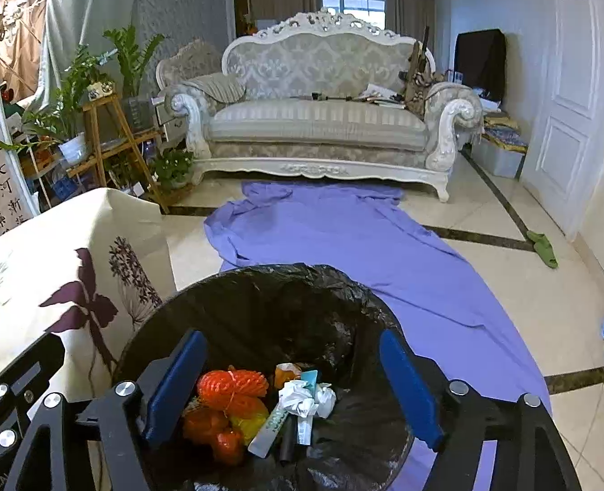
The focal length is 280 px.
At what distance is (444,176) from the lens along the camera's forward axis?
1.458m

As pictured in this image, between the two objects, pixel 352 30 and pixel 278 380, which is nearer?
pixel 278 380

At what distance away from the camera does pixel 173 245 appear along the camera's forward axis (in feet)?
4.174

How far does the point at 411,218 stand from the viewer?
1360mm

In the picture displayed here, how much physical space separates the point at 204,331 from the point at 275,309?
0.285 feet

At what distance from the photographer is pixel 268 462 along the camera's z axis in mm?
221

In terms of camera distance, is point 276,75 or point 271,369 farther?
point 276,75

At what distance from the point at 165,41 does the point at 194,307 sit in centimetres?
361.6

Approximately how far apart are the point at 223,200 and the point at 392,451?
5.158 ft

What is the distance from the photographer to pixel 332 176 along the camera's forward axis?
62.48 inches

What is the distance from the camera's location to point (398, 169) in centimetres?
148.7

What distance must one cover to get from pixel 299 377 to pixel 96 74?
1.589 metres

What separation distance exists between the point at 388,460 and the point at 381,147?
4.932 ft

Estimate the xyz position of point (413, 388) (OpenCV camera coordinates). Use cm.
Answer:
(3.7, 4.6, 7.7)

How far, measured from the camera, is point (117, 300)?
0.911ft

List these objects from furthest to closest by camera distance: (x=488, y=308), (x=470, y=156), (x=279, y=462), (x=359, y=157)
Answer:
(x=470, y=156) > (x=359, y=157) > (x=488, y=308) > (x=279, y=462)

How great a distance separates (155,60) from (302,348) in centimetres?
344.3

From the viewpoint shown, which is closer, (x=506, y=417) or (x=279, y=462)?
(x=506, y=417)

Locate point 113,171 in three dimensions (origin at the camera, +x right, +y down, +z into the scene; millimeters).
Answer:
(-999, -409, 1204)

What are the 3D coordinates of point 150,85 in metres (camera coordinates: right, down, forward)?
(-1.666, -1.827, 2.416)

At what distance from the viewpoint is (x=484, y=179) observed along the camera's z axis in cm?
186.4

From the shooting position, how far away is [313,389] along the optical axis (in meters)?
0.293

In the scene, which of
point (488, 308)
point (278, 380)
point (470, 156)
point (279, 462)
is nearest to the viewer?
point (279, 462)
